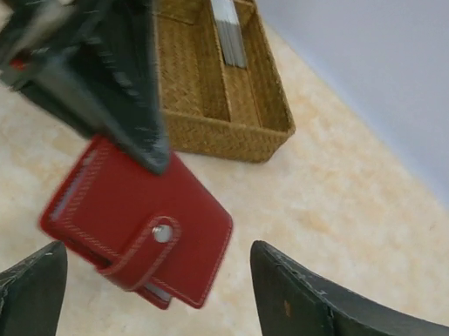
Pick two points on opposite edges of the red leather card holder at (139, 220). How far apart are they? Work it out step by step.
Actual size ≈ 7.7 cm
Opposite edges: (108, 278), (186, 167)
Size in pixels = √((186 − 108)² + (278 − 167)²) = 136 px
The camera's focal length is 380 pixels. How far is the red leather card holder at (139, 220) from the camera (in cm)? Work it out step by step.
Depth = focal length × actual size ÷ size in pixels = 380 × 7.7 ÷ 136 = 21.5 cm
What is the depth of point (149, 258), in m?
0.198
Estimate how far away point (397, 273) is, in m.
0.484
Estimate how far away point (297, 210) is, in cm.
47.9
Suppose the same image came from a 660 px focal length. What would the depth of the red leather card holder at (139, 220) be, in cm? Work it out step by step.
Depth = focal length × actual size ÷ size in pixels = 660 × 7.7 ÷ 136 = 37.4 cm
